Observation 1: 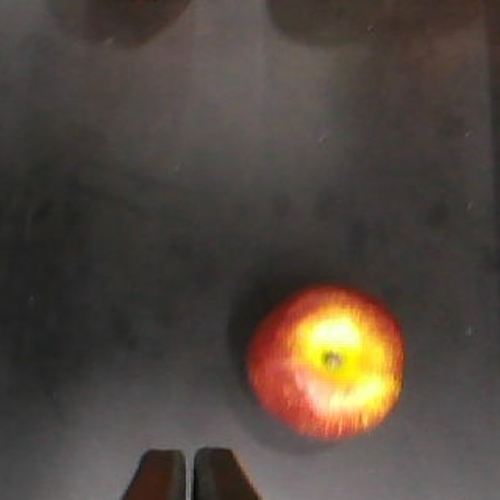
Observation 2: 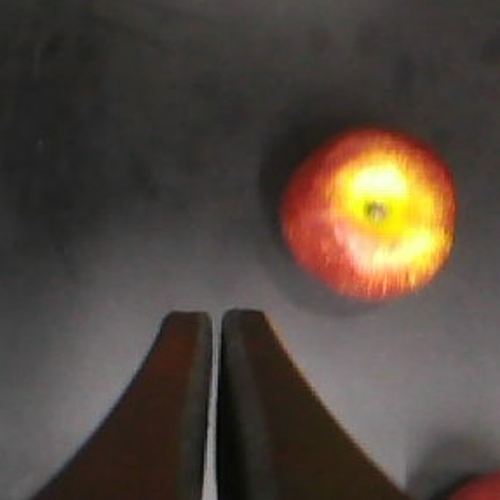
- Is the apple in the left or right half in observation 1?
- Right.
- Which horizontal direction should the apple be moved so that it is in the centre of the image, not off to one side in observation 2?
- Left.
